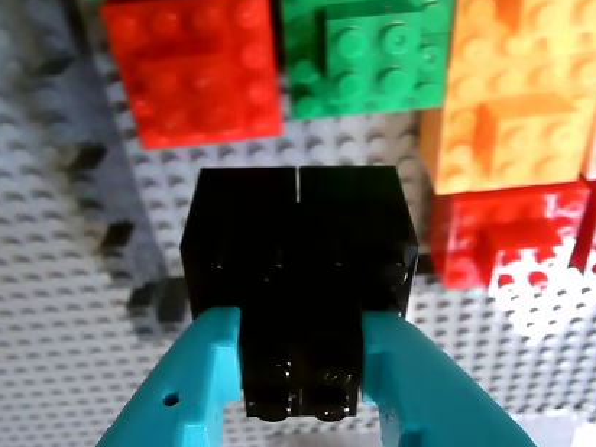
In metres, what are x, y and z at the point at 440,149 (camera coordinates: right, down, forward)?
(0.031, -0.016, 0.121)

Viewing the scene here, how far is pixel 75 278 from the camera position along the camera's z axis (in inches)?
6.59

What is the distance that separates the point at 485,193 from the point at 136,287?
0.091 metres

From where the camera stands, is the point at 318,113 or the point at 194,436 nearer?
the point at 194,436

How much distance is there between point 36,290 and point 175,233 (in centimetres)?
5.4

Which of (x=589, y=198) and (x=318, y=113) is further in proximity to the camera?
(x=589, y=198)

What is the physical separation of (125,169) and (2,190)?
39 mm

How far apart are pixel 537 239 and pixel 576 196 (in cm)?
1.4

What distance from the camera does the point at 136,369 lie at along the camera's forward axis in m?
0.200

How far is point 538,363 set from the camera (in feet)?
0.695

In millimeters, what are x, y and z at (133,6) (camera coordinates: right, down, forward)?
(-29, -39, 96)

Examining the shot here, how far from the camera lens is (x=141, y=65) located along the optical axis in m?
0.099

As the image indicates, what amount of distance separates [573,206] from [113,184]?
0.356 feet

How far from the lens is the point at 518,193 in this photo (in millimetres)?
130

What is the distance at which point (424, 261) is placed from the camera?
0.171m

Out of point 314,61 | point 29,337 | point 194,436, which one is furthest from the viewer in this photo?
point 29,337

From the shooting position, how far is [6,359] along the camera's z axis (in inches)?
7.65

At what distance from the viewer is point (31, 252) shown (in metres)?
0.160

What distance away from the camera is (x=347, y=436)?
238 millimetres

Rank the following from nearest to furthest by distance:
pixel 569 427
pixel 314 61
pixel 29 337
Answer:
1. pixel 314 61
2. pixel 29 337
3. pixel 569 427

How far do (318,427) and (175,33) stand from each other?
7.20 inches

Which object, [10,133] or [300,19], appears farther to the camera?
[10,133]

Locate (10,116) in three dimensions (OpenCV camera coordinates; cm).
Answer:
(-7.2, -2.7, 13.2)
